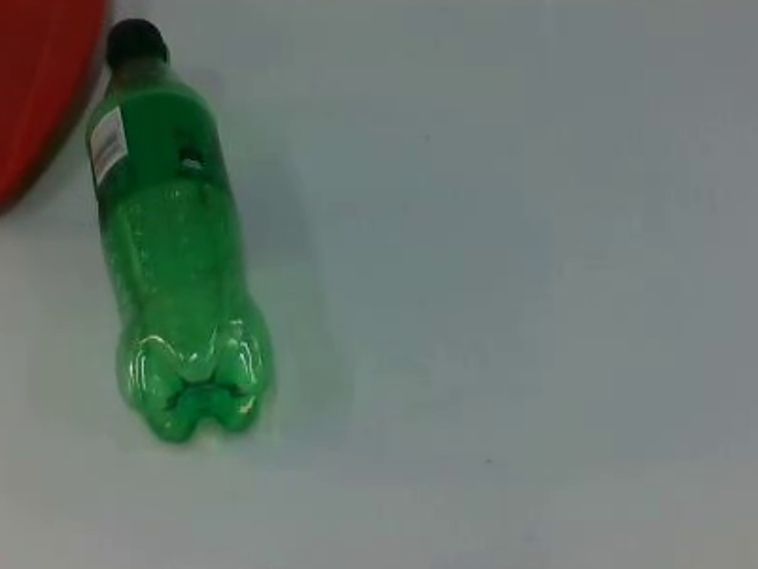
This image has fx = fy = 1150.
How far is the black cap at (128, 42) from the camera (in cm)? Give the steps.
Actual size ≈ 2.8 cm
Endpoints: (106, 46), (162, 38)
Size in the image = √((162 − 106)² + (46 − 38)²) = 57 px
Distance = focal length × actual size ÷ size in the image = 1150 × 2.8 ÷ 57 = 56.5 cm
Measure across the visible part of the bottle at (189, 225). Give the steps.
Actual size ≈ 5.8 cm
Endpoints: (103, 237), (237, 219)
Size in the image = √((237 − 103)² + (237 − 219)²) = 135 px
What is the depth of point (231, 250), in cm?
48.5
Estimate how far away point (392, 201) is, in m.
0.565
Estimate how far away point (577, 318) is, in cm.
51.5
